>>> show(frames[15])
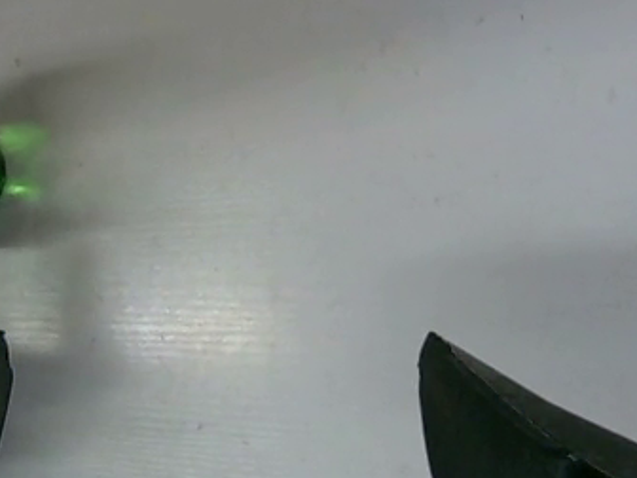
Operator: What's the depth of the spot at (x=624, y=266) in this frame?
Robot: 35.5 cm.
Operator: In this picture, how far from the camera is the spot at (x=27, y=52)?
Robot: Depth: 43.9 cm.
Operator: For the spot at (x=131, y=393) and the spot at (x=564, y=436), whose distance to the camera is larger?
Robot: The spot at (x=131, y=393) is farther.
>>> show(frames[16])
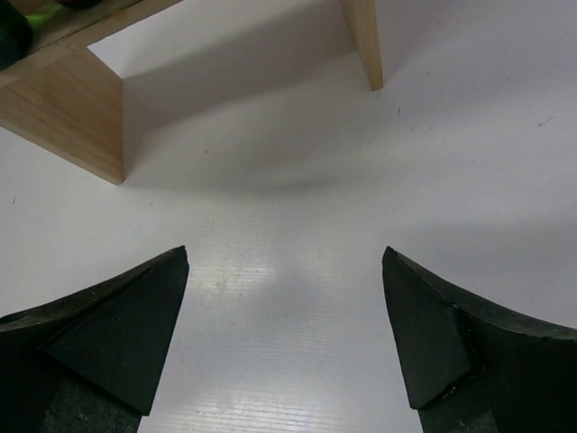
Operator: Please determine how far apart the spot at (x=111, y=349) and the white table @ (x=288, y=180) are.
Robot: It comes to 35.3 cm.
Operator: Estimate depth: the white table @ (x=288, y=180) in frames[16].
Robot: Roughly 43.3 cm from the viewpoint.
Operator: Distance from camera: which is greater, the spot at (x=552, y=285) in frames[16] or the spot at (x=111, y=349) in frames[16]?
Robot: That would be the spot at (x=552, y=285) in frames[16].
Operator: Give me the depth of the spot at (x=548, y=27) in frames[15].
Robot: It's about 39.1 cm away.
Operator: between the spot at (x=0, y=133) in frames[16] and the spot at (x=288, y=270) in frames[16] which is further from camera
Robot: The spot at (x=0, y=133) in frames[16], by depth.
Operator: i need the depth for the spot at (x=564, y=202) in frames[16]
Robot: 33.7 cm, roughly.
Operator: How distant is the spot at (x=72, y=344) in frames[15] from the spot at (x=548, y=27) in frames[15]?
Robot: It's about 29.4 cm.
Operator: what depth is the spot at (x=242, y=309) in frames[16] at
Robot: Somewhere near 40.1 cm.
